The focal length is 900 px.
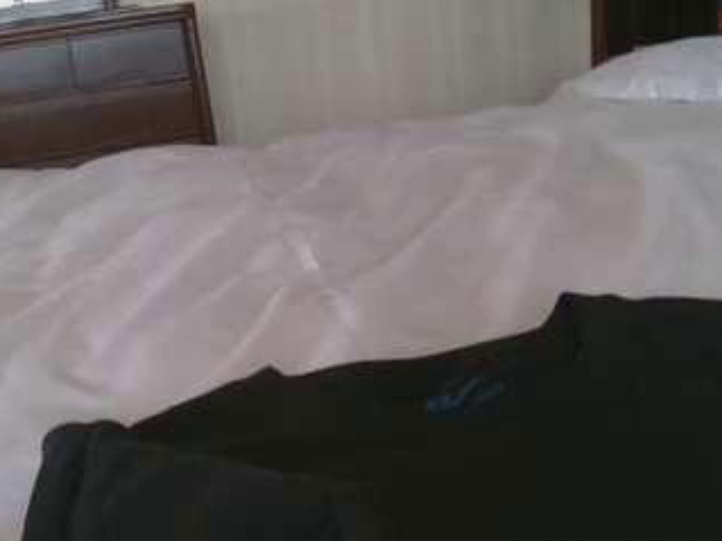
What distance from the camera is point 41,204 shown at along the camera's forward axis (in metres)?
1.07

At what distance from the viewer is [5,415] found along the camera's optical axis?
1.521 feet

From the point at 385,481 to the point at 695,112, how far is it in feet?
3.16

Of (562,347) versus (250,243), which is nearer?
(562,347)

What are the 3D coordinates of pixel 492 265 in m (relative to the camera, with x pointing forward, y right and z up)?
(0.626, 0.090, 0.002)

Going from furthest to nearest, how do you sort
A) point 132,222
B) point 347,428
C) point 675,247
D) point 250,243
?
point 132,222, point 250,243, point 675,247, point 347,428

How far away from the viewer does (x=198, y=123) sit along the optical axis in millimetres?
2933

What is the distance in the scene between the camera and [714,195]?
733mm

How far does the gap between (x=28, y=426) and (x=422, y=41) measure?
10.690 ft

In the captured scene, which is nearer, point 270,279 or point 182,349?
point 182,349

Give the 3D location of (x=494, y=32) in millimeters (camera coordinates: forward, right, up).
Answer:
(3604, 515, 910)

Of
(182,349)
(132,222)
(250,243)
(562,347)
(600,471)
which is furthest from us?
(132,222)

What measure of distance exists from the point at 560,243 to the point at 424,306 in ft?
0.51

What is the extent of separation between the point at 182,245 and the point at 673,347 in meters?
0.46

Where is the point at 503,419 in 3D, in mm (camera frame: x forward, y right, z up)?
(395, 63, -67)

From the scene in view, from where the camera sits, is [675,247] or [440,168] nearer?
[675,247]

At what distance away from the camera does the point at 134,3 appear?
325.9 centimetres

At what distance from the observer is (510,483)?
0.34 metres

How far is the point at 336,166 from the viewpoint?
3.539 feet

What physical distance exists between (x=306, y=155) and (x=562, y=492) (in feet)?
3.03

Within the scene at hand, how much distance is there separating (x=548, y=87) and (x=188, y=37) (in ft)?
4.98

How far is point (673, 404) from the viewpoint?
1.306 ft

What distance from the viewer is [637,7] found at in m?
3.56
